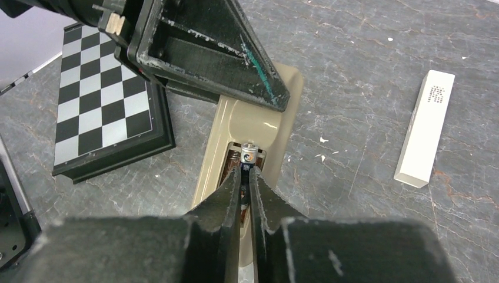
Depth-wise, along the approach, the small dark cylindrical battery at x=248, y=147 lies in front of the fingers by 1.0 cm.
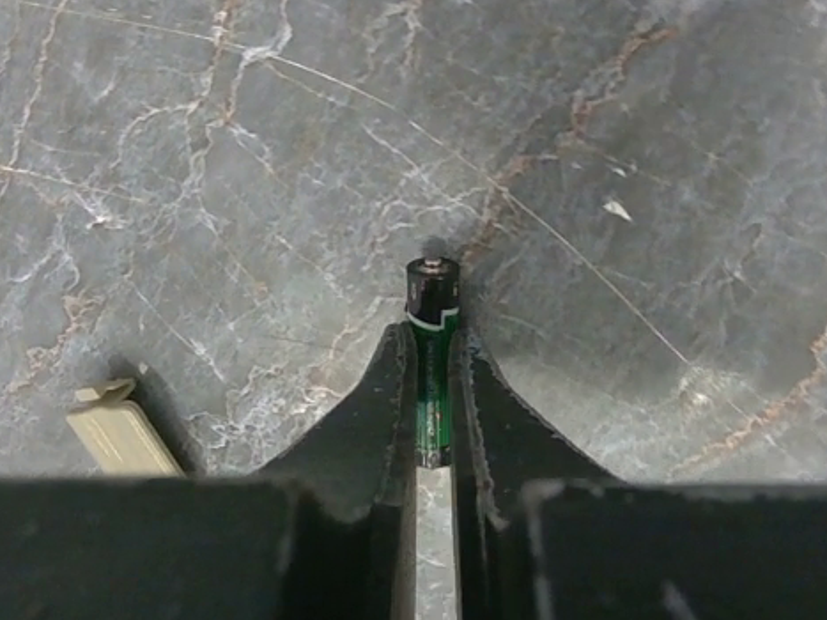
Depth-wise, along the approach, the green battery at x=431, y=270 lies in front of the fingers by 0.9 cm.
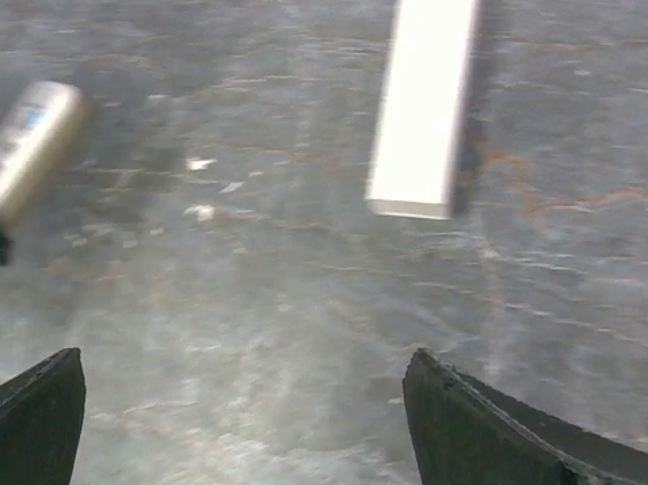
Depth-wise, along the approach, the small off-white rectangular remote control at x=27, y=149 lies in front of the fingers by 11.8 cm.
